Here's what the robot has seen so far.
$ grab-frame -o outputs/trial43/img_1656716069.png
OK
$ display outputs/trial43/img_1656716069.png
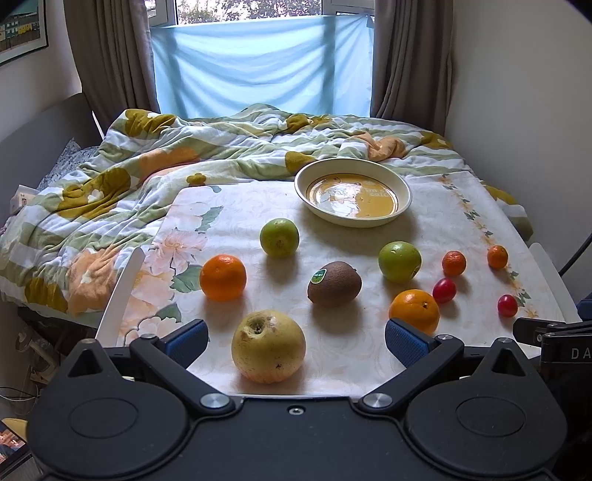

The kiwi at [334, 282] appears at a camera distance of 294 millimeters.
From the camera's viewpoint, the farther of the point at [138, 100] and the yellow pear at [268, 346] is the point at [138, 100].
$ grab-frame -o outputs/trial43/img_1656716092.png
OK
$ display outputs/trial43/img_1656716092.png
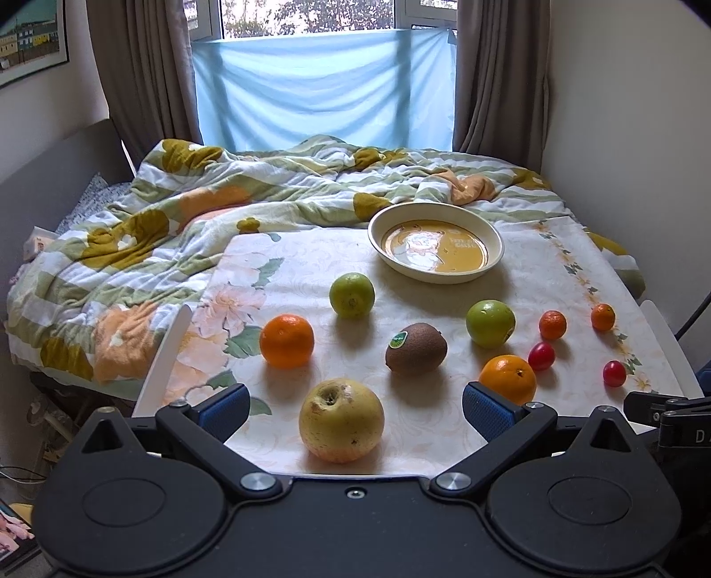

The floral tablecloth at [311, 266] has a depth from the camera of 456 millimeters.
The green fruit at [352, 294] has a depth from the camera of 357 millimeters.
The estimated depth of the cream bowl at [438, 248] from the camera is 471 millimeters.
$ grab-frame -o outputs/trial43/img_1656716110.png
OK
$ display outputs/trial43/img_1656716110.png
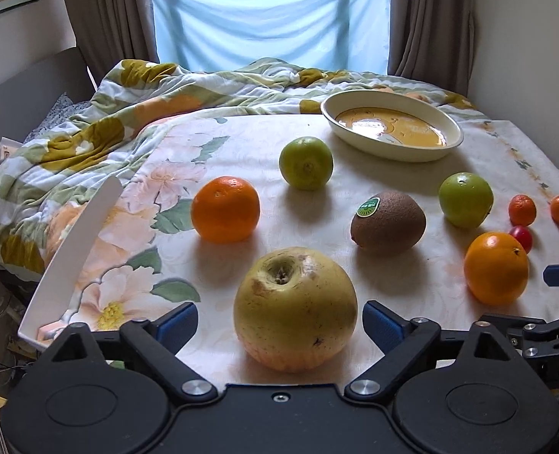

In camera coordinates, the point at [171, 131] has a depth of 393 millimeters.
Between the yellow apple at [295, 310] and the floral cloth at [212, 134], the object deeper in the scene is the floral cloth.
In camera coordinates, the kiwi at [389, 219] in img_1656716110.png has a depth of 194 millimeters.
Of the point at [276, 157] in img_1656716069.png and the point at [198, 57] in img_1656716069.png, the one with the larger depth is the point at [198, 57] in img_1656716069.png.
